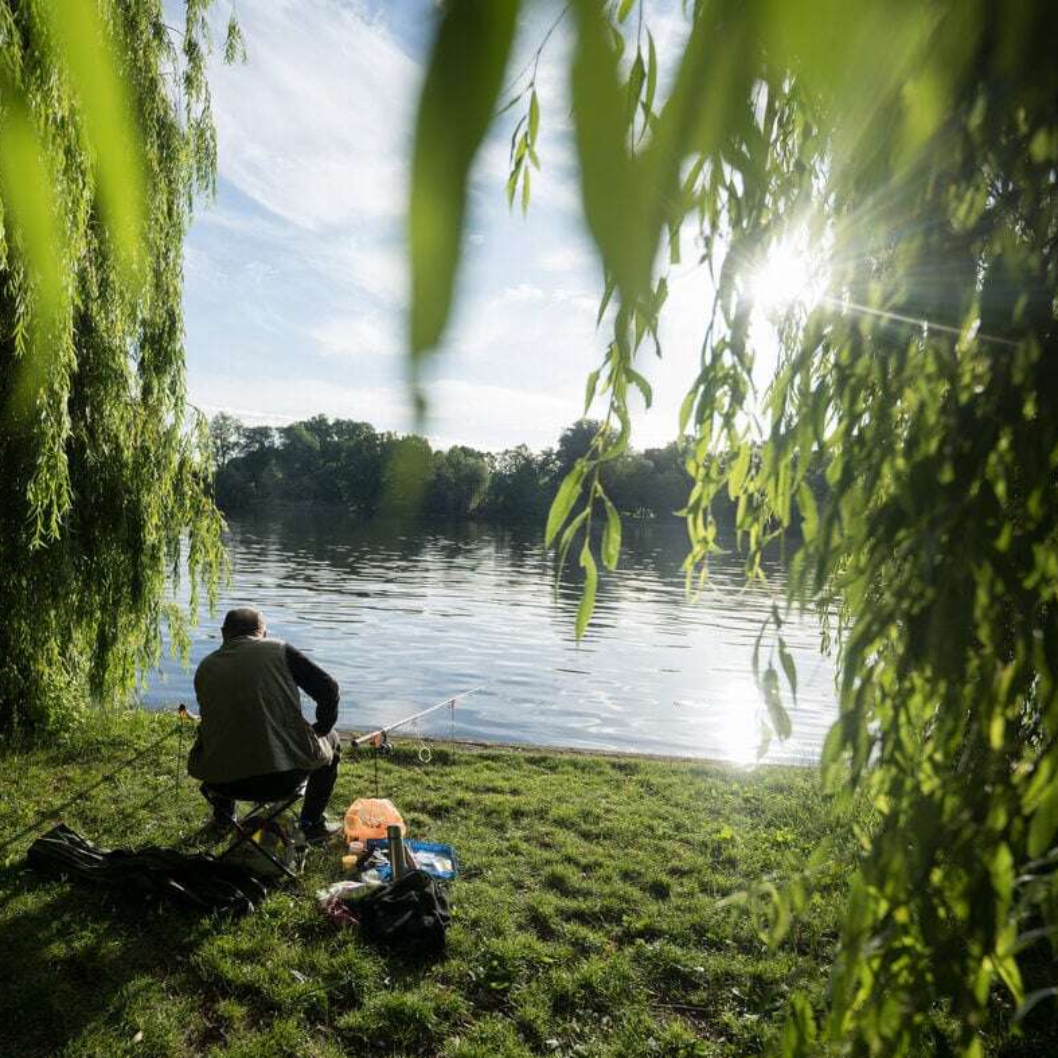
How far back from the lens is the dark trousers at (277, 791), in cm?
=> 435.5
